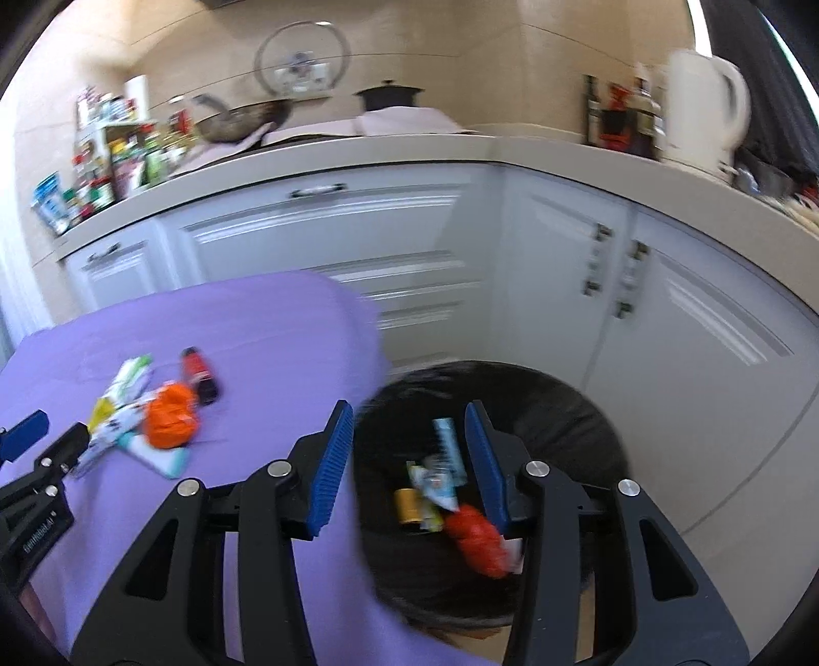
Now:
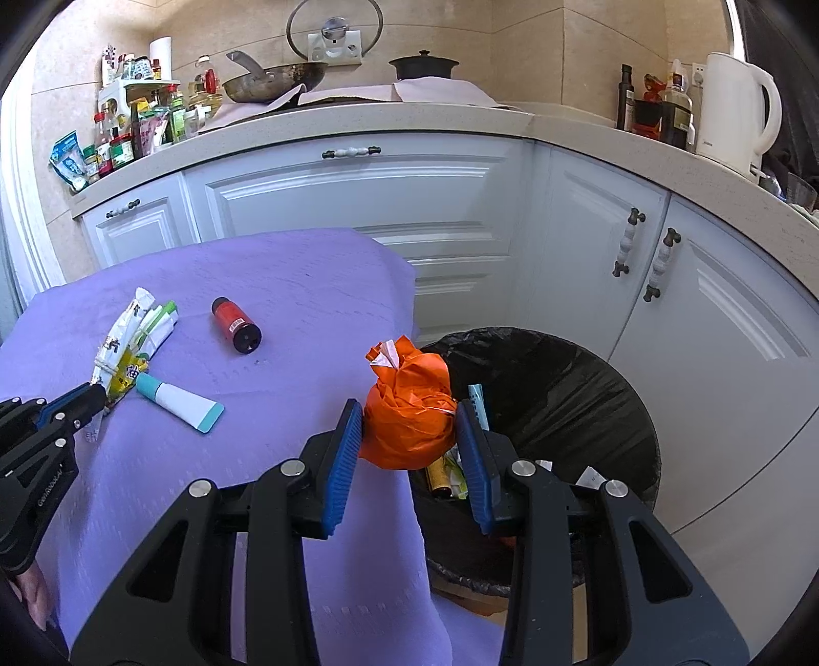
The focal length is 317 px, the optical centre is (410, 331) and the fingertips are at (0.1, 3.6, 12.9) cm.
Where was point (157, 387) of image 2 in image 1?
[132, 438]
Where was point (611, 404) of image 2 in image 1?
[579, 430]
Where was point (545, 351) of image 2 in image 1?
[509, 381]
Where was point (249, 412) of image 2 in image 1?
[215, 456]
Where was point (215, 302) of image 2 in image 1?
[184, 351]
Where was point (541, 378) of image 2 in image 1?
[507, 408]
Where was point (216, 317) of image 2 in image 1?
[186, 367]
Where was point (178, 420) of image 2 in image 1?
[149, 468]
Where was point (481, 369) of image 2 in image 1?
[446, 402]
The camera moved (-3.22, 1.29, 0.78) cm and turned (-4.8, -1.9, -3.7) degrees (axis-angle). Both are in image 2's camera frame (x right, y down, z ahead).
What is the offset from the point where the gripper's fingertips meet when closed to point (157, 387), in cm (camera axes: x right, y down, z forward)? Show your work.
In image 1: (132, 438)
Lens distortion: too large to triangulate
Depth: about 16.6 cm
Right of the camera: about -17.7 cm
Down from the camera: about 3.9 cm
From the fingertips = (right, down, depth) - fingertips = (-17.7, 3.9, 16.6) - (0.1, 3.6, 12.9) = (-17.8, 0.3, 3.7) cm
Between the fingers? no
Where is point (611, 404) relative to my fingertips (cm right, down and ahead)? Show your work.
In image 1: (579, 430)
Lens distortion: too large to triangulate
Depth: about 27.6 cm
Right of the camera: about 21.1 cm
Down from the camera: about 7.7 cm
From the fingertips = (right, down, depth) - fingertips = (21.1, 7.7, 27.6) - (0.1, 3.6, 12.9) = (21.0, 4.1, 14.7) cm
Between the fingers? no
